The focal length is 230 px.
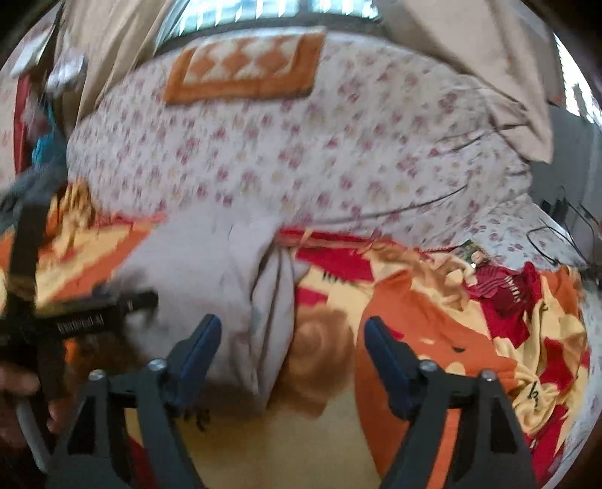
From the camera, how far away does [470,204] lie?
0.411m

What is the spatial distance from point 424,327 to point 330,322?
11.2 centimetres

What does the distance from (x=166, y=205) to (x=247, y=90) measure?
330 mm

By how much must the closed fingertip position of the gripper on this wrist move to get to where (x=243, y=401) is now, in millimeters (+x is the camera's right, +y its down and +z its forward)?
(-35, 66, 9)

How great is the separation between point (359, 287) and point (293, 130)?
370 mm

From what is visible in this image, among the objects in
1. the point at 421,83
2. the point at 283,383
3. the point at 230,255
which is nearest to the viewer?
the point at 283,383

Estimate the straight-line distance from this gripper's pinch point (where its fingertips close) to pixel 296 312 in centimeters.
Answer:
12.6

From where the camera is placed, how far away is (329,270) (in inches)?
13.55

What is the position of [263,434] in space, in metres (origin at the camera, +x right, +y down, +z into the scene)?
(-0.021, 0.135, 0.137)

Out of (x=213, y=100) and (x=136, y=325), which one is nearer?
(x=136, y=325)

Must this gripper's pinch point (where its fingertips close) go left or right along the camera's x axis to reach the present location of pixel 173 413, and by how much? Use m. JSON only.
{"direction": "left", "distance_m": 0.040}

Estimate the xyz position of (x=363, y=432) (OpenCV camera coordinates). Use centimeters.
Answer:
(5.7, 14.0, 13.8)

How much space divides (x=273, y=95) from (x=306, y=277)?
1.353ft

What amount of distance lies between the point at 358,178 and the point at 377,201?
6.2 centimetres

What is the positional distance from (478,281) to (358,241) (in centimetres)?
24.1

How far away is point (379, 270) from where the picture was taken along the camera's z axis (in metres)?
0.339

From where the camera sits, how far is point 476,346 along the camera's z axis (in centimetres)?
18.7

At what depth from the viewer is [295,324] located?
0.236m

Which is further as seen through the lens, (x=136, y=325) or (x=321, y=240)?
(x=321, y=240)

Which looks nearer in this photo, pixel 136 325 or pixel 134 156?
pixel 136 325

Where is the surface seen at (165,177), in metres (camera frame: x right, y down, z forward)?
(-0.304, -0.192, 0.475)

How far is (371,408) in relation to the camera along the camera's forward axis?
0.154 metres

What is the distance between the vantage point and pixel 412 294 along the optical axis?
26.8 cm

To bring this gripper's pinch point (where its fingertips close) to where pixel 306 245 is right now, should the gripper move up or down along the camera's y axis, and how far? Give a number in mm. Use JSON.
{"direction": "up", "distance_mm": 58}

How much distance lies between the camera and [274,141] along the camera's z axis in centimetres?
46.3

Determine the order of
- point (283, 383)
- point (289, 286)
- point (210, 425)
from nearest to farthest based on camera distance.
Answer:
point (210, 425) → point (283, 383) → point (289, 286)

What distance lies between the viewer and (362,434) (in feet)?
0.449
